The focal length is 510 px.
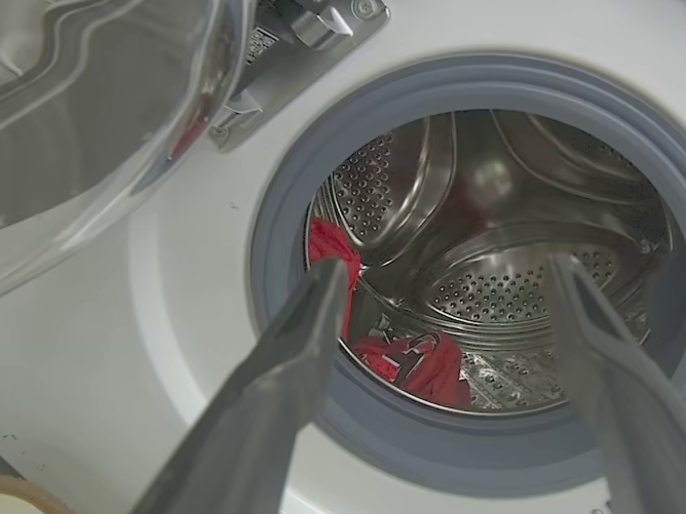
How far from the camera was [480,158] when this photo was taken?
683 mm

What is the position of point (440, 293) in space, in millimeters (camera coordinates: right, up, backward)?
(150, -59, -787)

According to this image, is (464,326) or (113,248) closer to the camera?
(113,248)

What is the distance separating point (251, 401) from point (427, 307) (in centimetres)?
73.5

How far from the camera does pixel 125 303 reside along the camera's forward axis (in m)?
0.411

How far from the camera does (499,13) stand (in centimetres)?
27.8

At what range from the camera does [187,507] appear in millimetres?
67

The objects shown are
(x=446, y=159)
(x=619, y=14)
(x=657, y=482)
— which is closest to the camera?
(x=657, y=482)

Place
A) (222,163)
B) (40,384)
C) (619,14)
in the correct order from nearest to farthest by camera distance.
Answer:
(619,14), (222,163), (40,384)

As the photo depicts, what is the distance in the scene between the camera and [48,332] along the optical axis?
44.6cm

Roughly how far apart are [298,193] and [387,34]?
0.120 metres

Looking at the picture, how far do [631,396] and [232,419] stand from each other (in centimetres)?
5.7

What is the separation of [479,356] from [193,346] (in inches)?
18.11

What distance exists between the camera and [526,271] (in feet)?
2.403

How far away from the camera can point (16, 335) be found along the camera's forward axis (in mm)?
459

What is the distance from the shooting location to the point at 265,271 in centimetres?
38.9

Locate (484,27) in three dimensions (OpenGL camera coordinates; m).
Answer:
(0.081, 0.136, -0.283)

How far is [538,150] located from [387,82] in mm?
414

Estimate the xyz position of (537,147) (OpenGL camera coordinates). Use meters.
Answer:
(0.260, 0.149, -0.648)

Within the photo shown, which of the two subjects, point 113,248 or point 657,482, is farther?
point 113,248

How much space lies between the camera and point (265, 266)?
0.387 metres

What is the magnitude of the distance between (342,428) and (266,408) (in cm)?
35.9

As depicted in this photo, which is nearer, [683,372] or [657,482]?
[657,482]
